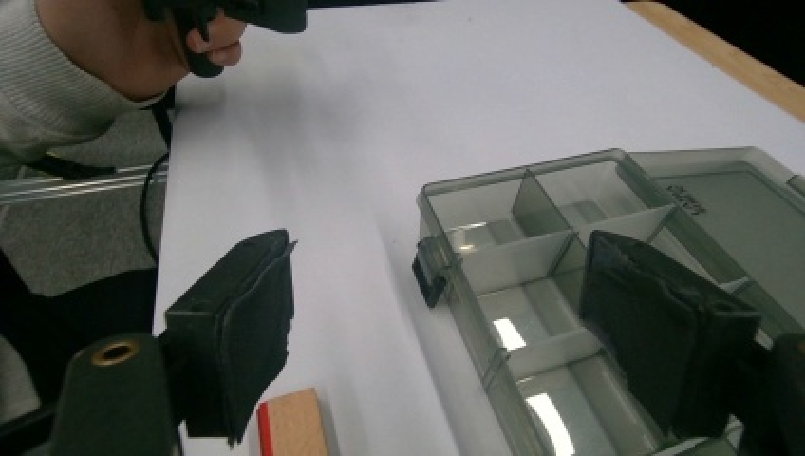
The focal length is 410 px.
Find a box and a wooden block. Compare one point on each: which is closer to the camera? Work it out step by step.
Box: pixel (709, 204), depth ≈ 26.7 cm
Wooden block: pixel (289, 417), depth ≈ 16.7 cm
Depths: 16.7 < 26.7
Closer: wooden block
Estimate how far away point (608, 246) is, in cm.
8.6
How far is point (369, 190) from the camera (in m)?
0.274
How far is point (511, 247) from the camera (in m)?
0.198
